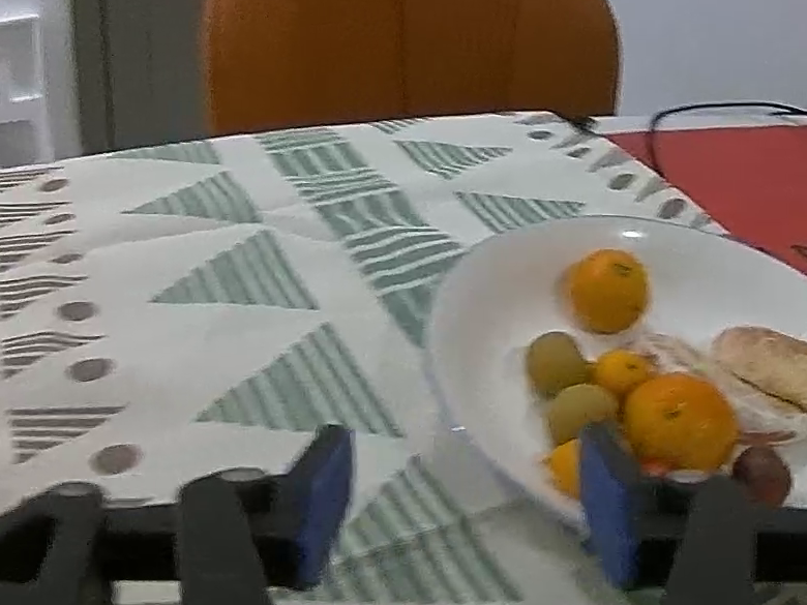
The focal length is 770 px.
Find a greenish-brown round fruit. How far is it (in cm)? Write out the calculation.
Pixel: (581, 401)
Opposite edges: (547, 424), (610, 394)
Size in pixels = √((610 - 547)² + (424 - 394)²) = 70 px
True size ≈ 2.6 cm
Distance = focal length × true size / size in pixels = 770 × 2.6 / 70 = 28.6 cm
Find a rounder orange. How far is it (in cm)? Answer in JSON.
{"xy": [622, 369], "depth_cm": 30.1}
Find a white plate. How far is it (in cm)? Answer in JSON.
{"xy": [496, 299], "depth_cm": 33.9}
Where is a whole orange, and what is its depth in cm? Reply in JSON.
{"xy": [680, 420], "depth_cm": 26.5}
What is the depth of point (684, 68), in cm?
118.3
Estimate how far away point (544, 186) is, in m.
0.487
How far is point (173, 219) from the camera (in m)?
0.401
